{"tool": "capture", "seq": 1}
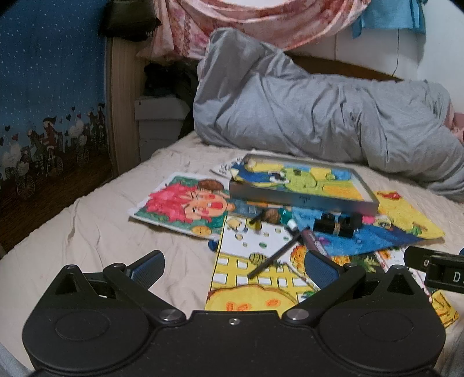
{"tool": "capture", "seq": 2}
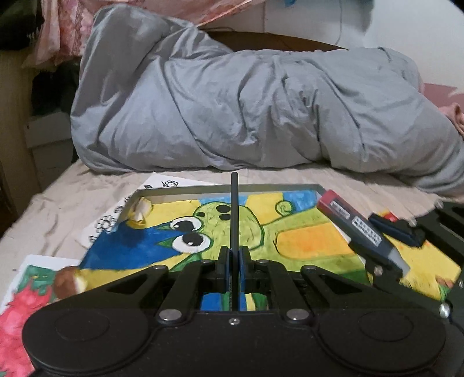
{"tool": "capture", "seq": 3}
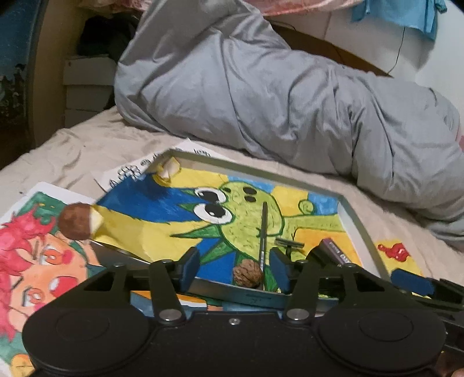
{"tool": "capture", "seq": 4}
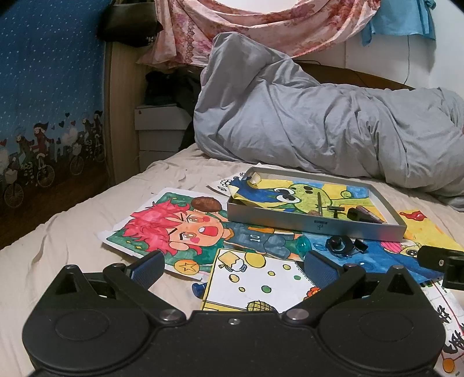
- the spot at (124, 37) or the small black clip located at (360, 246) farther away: the spot at (124, 37)
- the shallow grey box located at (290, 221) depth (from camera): 36.5cm
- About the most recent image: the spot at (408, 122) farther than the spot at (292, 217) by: 20.2cm
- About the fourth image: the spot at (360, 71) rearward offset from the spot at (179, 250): 77.1cm
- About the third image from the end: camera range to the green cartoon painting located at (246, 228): 33.5cm
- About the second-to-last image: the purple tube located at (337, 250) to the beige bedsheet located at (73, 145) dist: 53.9cm
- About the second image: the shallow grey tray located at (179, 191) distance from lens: 39.3cm
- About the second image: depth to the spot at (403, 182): 50.6cm
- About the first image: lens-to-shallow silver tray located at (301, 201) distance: 45.3cm
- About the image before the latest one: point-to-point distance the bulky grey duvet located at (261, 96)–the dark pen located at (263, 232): 36.4cm
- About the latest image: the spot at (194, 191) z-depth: 52.5cm
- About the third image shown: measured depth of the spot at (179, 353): 4.3cm
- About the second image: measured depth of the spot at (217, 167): 54.5cm
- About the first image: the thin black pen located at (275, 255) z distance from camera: 31.5cm
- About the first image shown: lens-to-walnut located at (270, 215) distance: 39.6cm
